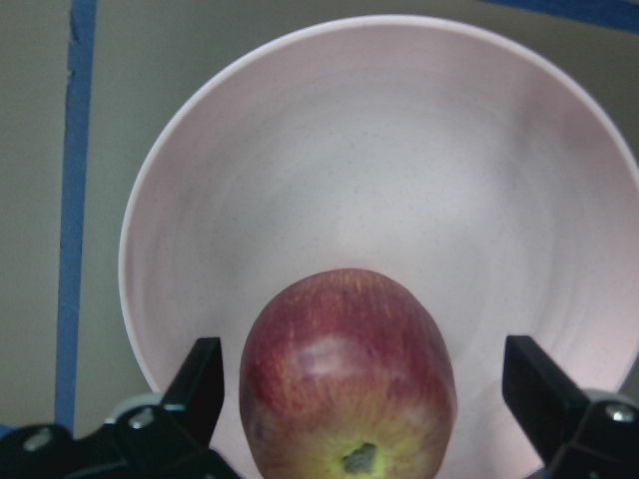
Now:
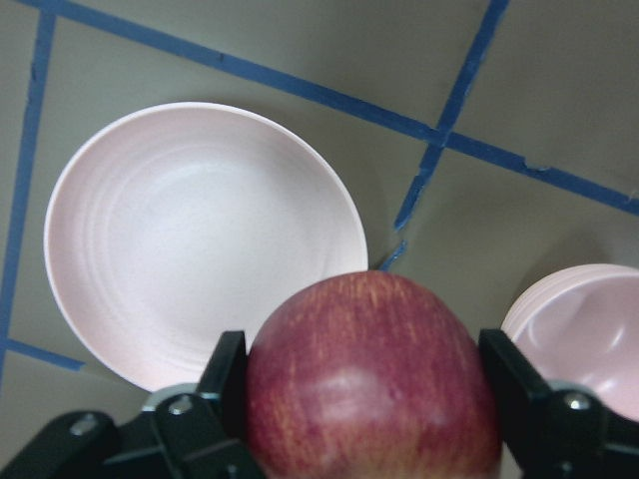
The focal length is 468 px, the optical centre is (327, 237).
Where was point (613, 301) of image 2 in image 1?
out of view
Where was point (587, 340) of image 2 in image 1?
out of view
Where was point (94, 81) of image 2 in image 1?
[167, 29]
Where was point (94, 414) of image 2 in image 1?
on the gripper
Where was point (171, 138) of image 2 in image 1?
[301, 96]
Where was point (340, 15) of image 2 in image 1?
out of view
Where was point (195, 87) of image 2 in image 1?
[326, 14]
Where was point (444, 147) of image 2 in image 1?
out of view
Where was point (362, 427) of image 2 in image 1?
moved
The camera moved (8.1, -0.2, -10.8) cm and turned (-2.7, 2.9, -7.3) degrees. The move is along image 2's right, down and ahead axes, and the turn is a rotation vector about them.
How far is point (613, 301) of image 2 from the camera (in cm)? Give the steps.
In image 1: out of view, so can't triangulate
Depth by eye ≈ 30.1 cm
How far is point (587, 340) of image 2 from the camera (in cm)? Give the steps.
In image 1: out of view, so can't triangulate
Depth by eye ≈ 31.8 cm
